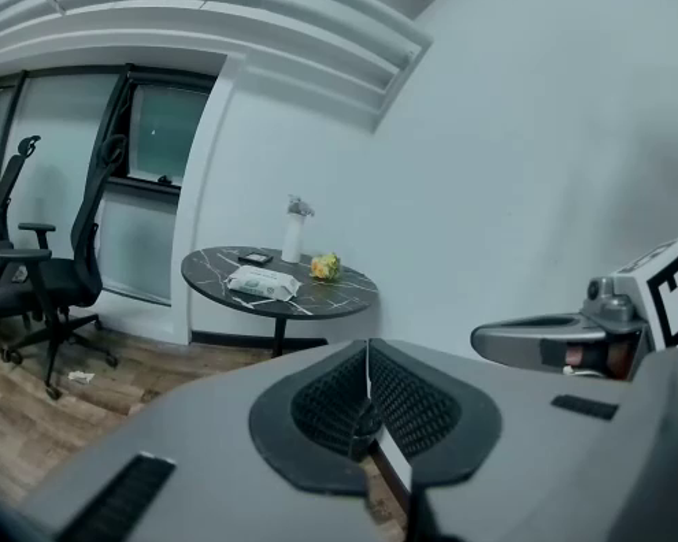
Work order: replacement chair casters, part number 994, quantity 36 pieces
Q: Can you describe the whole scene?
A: A grey gripper with dark textured finger pads fills the foreground, facing a white wall and a round dark table with white veining. On the table are a white vase-like object, a white packet, a small dark item and a yellowish bundle. Black office chairs stand on a wood-look floor to the left, near frosted windows.
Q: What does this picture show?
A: It shows a gripper's view of an indoor room with a small round table holding a few items and black office chairs off to the left.
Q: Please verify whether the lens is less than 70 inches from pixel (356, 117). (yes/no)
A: yes
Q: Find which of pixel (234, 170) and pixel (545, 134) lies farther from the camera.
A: pixel (234, 170)
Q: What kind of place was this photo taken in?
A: An office-like room
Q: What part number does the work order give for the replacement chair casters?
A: The part number given is 994.
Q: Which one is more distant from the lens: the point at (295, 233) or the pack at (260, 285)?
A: the point at (295, 233)
